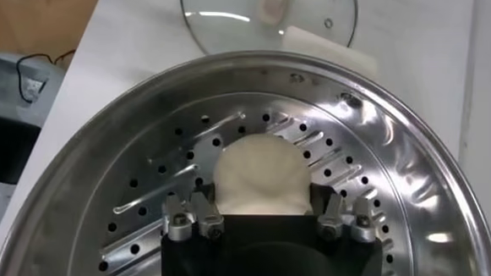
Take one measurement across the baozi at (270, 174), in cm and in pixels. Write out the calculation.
Real span ≈ 7.8 cm
Edge pixels: (214, 174), (310, 174)
Span in pixels = 310 - 214 = 96 px
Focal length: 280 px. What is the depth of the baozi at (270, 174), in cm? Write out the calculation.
Distance from the camera = focal length · real span / span in pixels = 280 · 7.8 / 96 = 22.8 cm
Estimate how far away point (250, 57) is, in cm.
18.5
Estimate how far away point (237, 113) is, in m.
0.24
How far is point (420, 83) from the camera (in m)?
0.45
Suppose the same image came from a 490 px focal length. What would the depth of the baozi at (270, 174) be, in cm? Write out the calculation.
Distance from the camera = focal length · real span / span in pixels = 490 · 7.8 / 96 = 39.8 cm
